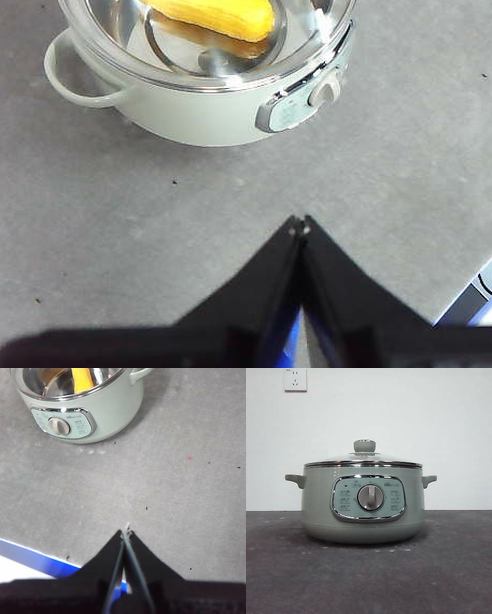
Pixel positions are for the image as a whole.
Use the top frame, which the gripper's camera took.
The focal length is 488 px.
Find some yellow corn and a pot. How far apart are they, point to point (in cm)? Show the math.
Yellow corn: at (205, 2), depth: about 42.9 cm
Pot: at (207, 107), depth: about 37.0 cm
Difference in the image plane: about 9.7 cm
Depth difference = 42.9 - 37.0 = 5.9 cm
Total distance = sqrt(difference in the image plane^2 + depth difference^2) = sqrt(9.7^2 + 5.9^2) = 11.4 cm
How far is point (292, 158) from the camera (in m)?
0.48
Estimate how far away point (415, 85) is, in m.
0.53
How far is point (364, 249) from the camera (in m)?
0.46
